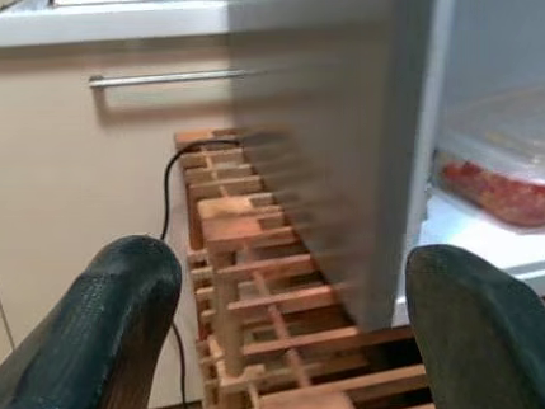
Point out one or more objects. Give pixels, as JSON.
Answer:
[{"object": "black cable", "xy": [167, 201]}]

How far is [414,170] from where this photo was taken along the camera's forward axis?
11.97 inches

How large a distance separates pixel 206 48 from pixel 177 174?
0.587 ft

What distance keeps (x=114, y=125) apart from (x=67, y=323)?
25.71 inches

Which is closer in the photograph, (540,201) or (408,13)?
(408,13)

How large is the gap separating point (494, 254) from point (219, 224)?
23.3 cm

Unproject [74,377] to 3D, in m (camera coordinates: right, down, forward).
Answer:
(-0.023, 0.020, 0.059)

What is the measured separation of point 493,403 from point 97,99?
26.14 inches

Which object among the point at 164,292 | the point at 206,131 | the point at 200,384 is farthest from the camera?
the point at 200,384

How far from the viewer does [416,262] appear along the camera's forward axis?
0.101m

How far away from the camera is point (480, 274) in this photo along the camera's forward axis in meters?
0.081

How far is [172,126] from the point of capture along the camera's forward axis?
70.1 cm

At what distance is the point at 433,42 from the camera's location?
0.881 feet

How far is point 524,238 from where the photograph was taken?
402 millimetres

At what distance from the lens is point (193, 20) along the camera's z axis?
0.644 meters

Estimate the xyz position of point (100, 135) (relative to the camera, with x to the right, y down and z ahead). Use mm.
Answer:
(-229, -93, 682)

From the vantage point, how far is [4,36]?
1.945 feet

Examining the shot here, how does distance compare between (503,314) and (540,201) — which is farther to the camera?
(540,201)
